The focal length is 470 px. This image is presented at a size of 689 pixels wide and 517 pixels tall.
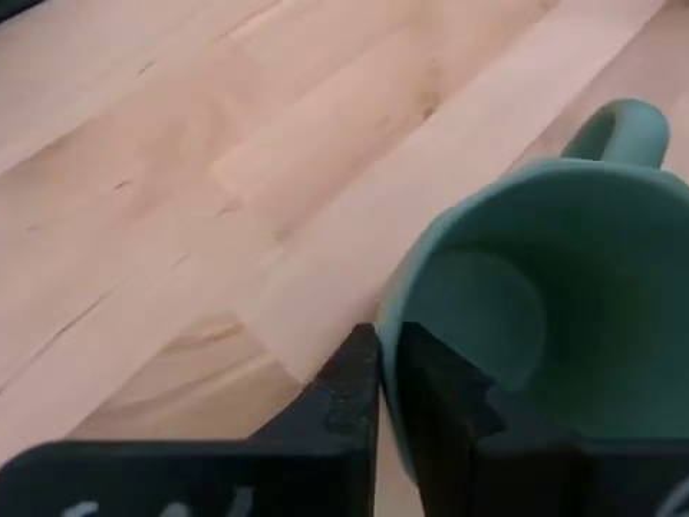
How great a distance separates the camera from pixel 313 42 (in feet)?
0.726

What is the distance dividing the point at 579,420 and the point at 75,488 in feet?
0.471

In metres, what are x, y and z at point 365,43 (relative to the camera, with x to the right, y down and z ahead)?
(0.010, -0.105, 0.228)

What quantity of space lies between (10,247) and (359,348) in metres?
0.147

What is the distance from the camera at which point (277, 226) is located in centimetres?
19.4

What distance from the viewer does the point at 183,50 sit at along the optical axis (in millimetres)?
204

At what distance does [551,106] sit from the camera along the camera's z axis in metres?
0.246

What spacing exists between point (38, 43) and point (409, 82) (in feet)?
0.529

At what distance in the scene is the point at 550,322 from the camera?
0.522 ft

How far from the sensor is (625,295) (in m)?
0.135

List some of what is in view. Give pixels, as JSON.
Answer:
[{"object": "handle", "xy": [638, 134]}]

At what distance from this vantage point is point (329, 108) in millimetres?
214

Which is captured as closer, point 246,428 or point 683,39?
point 246,428

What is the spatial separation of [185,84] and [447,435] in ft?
0.606

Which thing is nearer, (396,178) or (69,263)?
(69,263)

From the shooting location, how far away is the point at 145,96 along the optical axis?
0.639ft

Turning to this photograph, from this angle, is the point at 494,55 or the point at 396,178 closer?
the point at 396,178

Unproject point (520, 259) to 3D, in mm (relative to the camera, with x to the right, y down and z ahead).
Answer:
(58, 0, 154)
